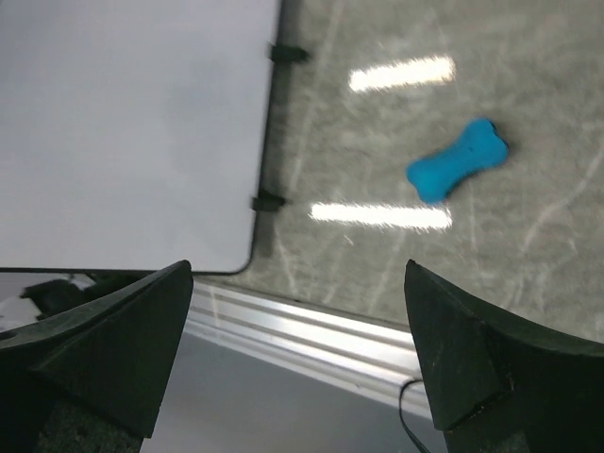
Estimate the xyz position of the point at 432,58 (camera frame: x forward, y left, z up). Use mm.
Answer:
(287, -96, 130)

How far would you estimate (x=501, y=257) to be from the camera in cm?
29.4

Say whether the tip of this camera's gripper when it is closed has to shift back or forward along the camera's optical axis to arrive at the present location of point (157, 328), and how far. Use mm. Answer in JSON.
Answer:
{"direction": "back", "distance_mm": 32}

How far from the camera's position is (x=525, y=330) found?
0.259ft

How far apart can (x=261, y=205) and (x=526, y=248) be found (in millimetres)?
245

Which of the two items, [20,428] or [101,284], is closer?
[20,428]

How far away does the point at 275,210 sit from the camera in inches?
15.99

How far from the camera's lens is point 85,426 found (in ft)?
0.266

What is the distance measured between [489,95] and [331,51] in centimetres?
14.1

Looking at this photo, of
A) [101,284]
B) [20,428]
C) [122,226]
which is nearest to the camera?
[20,428]

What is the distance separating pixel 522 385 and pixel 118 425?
9.4cm

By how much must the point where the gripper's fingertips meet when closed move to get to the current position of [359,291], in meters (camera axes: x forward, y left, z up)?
(0.227, -0.056, -0.049)

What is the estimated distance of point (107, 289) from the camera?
563 mm

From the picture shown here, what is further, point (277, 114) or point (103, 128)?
point (277, 114)

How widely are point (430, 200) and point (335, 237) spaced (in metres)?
0.113

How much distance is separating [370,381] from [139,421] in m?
0.331

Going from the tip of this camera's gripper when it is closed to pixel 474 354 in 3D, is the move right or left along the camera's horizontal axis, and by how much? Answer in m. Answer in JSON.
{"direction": "right", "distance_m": 0.043}

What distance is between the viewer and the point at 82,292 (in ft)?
1.776

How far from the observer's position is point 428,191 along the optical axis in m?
0.291

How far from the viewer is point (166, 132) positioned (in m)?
0.341

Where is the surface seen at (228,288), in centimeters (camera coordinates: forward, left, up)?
(48.7, 10.6, -8.4)

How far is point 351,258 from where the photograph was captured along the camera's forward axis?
37.2 centimetres

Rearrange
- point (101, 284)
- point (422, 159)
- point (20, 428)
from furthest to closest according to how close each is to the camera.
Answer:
point (101, 284) > point (422, 159) > point (20, 428)

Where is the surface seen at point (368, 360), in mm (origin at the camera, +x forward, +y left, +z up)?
(389, -62, -143)

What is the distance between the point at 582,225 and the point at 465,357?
0.767 feet

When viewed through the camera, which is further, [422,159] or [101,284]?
[101,284]

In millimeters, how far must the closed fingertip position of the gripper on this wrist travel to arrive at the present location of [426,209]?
202
